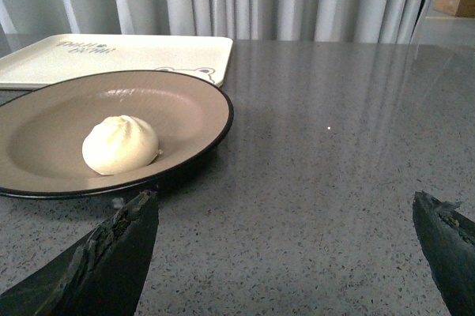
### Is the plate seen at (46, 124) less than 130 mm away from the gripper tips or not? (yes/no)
no

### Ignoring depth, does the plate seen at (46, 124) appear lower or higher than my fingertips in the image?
higher

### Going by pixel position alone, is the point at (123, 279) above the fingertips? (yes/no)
no

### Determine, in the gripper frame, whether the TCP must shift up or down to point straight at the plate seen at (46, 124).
down

